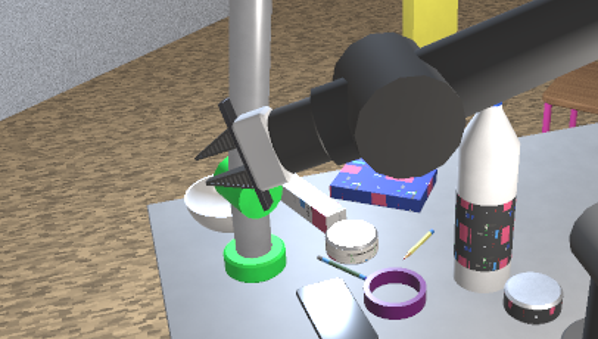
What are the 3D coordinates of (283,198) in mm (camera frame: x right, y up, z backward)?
(-26, -51, -1442)

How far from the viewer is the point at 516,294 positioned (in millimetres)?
1125

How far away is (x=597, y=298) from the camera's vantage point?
3.147ft

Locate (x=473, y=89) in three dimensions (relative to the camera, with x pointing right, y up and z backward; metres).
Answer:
(0.158, 0.073, -0.716)

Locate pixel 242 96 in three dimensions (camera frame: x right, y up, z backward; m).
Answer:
(-0.077, 0.101, -1.129)

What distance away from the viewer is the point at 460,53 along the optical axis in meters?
0.72

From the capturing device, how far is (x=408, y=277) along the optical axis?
120.9 cm

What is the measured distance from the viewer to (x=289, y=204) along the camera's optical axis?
143.0 cm

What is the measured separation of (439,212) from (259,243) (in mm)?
337

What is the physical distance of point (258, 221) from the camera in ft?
4.01

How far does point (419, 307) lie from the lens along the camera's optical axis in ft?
3.79

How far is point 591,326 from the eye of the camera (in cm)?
98.5

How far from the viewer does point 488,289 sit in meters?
1.18
